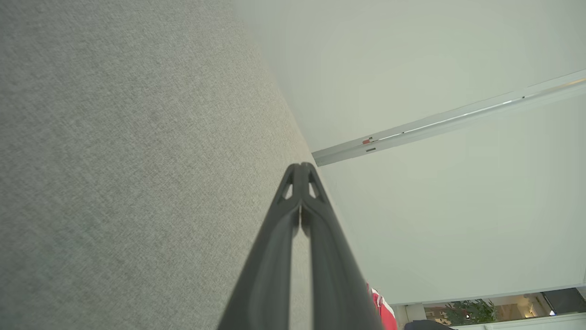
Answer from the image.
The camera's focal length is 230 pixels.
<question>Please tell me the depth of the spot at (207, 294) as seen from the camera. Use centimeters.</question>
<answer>About 18.2 cm from the camera.</answer>
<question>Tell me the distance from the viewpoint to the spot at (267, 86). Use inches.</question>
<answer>I'd say 15.0 in.</answer>
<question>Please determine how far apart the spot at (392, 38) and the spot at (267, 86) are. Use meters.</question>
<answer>0.458 m or so.</answer>
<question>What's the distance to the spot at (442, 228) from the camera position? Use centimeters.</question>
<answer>88.0 cm from the camera.</answer>
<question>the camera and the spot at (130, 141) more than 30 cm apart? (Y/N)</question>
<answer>N</answer>
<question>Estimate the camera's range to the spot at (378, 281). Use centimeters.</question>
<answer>Approximately 110.2 cm.</answer>
